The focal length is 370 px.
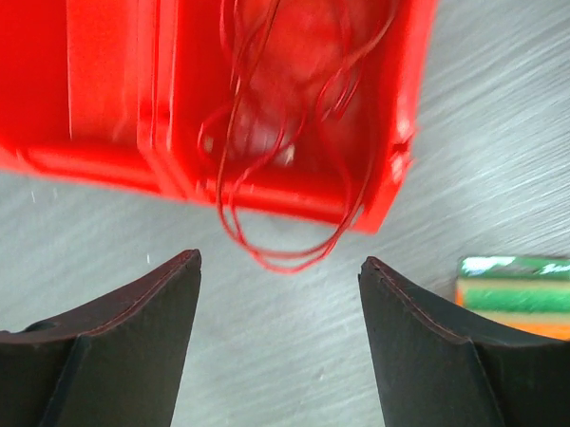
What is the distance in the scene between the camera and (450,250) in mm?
249

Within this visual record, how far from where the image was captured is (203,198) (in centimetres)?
22.6

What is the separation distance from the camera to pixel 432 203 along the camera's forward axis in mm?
244

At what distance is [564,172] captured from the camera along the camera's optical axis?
0.226 m

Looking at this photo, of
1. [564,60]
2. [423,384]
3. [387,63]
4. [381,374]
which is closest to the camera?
[423,384]

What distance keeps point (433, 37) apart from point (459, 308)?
189mm

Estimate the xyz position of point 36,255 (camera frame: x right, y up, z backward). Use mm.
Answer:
(-211, -36, -312)

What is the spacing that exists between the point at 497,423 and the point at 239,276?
234 millimetres

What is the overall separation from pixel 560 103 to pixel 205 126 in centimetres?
20.8

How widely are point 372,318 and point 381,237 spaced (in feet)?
0.444

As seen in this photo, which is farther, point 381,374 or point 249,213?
point 249,213

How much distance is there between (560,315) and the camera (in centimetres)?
22.3

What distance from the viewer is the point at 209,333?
0.983ft

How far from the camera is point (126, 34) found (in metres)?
0.250

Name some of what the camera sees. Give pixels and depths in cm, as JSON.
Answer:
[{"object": "red tray", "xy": [104, 84], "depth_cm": 26.2}]

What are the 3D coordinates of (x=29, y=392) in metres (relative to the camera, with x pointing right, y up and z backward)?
(-0.038, -0.027, -0.055)

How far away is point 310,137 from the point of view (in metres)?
0.242

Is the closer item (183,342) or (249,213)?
(183,342)
